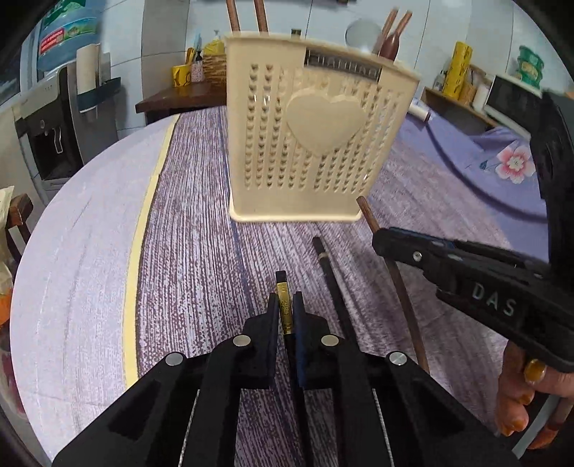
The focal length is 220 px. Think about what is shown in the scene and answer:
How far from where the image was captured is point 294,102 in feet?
0.394

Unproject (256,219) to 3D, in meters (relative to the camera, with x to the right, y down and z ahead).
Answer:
(-0.027, -0.020, 0.196)

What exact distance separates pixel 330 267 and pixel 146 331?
14.7 centimetres

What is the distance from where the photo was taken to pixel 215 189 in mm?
224

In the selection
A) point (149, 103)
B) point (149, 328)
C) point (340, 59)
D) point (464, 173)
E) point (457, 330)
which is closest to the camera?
point (340, 59)

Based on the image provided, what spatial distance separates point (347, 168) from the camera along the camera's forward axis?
17.0cm

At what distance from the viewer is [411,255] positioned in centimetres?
10.7

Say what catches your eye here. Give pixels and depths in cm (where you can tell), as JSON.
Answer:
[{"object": "flowered purple cloth", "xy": [502, 161]}, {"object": "gold band", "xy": [282, 285]}, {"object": "water dispenser", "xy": [53, 119]}, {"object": "beige perforated utensil holder", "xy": [316, 143], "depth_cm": 14.7}]

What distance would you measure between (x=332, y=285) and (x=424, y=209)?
0.648 ft

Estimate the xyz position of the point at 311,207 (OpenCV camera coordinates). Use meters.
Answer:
(0.023, -0.031, 0.198)

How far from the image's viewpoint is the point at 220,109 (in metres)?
0.404

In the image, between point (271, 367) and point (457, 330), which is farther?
point (457, 330)

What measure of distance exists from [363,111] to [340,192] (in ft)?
0.255

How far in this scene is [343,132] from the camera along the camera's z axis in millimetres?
141

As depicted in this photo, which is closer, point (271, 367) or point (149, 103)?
point (271, 367)

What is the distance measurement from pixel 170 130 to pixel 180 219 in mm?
243

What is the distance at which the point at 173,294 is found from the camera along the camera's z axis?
0.460 feet

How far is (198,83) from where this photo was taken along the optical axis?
28.95 inches
